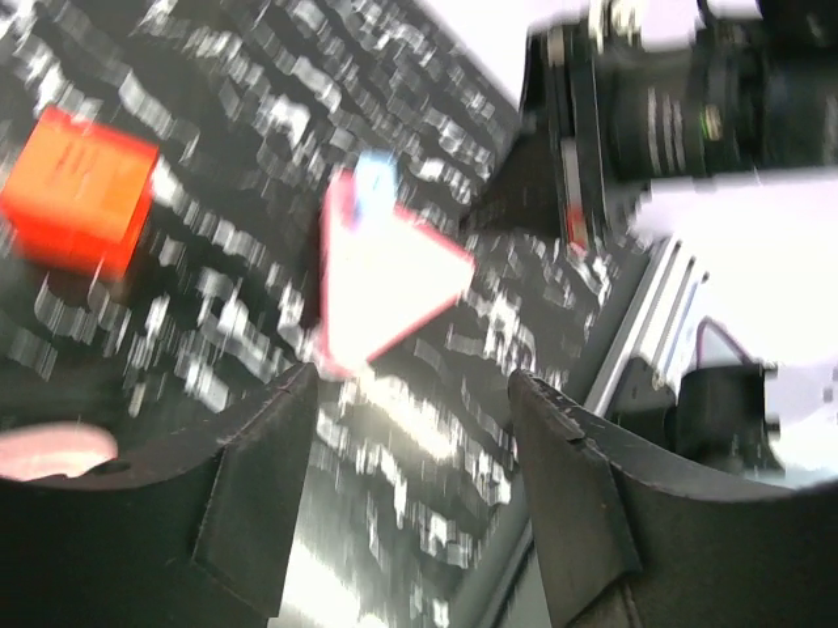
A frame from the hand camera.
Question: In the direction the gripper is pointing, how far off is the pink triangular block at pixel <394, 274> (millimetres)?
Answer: roughly 195mm

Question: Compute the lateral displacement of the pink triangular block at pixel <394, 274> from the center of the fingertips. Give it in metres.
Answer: left by 0.019m

